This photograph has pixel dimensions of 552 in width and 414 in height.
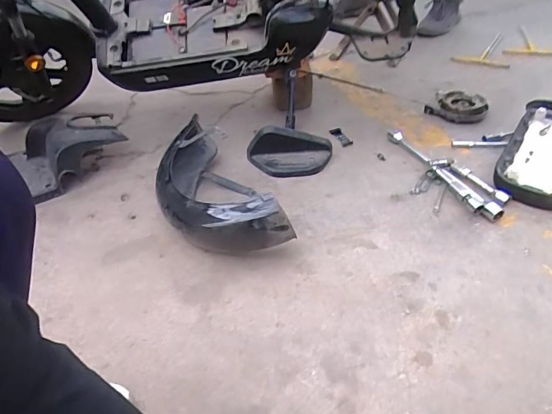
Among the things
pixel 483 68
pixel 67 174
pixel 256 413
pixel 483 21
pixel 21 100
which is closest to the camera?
pixel 256 413

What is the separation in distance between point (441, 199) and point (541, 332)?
12.04 inches

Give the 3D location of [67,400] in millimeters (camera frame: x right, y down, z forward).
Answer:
(-126, 117, 239)

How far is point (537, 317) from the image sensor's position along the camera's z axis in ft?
2.051

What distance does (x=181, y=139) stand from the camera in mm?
828

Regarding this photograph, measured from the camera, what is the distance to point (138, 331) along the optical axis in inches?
25.60

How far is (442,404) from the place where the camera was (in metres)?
0.540

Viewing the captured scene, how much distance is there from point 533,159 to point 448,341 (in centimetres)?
48.2

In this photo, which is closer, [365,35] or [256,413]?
[256,413]

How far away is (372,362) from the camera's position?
0.589 m

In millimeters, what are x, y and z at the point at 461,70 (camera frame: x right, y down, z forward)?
(622, -460, 1332)

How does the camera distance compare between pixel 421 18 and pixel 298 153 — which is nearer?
pixel 298 153

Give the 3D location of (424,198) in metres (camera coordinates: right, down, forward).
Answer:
(0.313, -0.018, 0.839)

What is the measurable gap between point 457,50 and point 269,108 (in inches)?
28.64

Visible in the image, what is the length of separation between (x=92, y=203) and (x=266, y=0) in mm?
599

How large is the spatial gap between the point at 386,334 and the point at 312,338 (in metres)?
0.116

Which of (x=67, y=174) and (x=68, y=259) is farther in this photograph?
(x=67, y=174)

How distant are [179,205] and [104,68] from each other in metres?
0.396

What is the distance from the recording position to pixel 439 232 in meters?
0.766

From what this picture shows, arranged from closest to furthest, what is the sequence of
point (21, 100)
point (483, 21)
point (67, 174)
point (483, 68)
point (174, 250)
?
point (174, 250) → point (67, 174) → point (21, 100) → point (483, 68) → point (483, 21)

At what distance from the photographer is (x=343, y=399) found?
21.78 inches

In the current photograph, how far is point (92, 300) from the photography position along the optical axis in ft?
2.318

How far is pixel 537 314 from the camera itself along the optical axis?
0.629 metres
